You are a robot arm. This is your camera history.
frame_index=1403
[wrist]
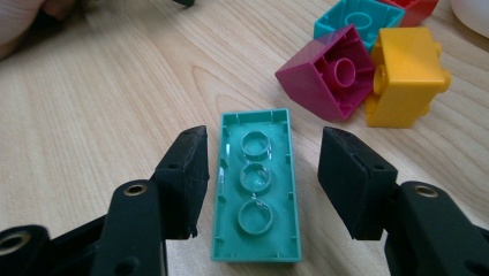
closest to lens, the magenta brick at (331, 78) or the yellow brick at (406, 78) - The yellow brick
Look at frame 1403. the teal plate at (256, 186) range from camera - 11 cm
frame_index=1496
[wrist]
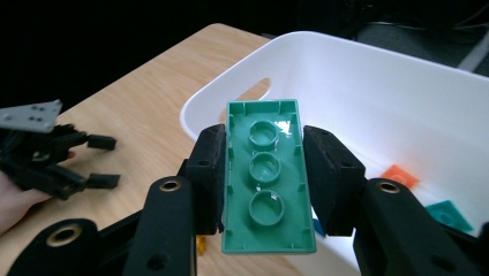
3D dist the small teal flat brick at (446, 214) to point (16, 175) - 47 cm
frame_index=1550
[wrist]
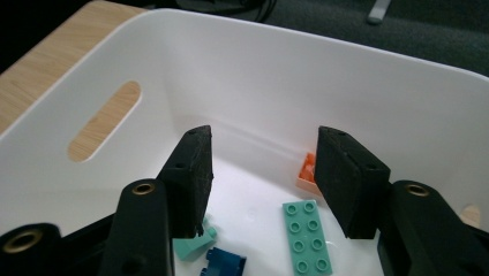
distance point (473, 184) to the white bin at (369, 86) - 8 cm
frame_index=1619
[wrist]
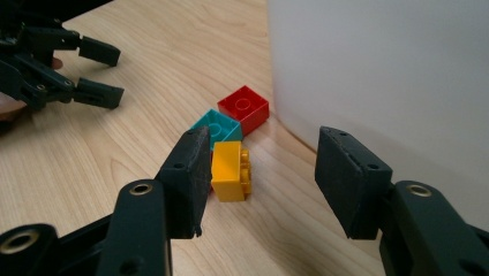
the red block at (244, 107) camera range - 22 cm
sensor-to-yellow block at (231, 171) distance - 16 cm
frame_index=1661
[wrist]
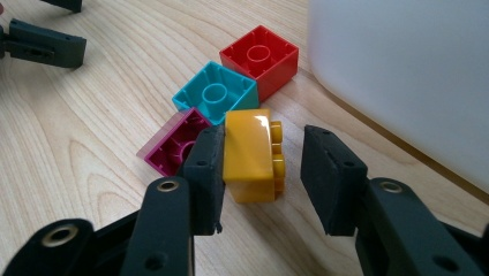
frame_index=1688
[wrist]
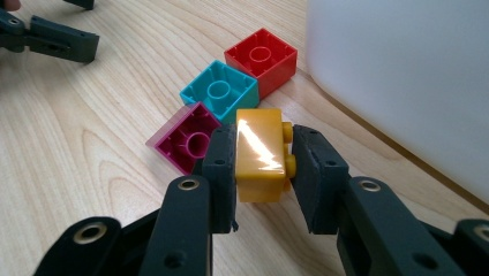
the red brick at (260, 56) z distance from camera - 15 cm
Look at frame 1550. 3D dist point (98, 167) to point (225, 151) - 13 cm
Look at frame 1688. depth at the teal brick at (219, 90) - 14 cm
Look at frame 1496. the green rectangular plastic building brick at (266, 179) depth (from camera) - 10 cm
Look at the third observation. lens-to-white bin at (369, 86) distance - 16 cm
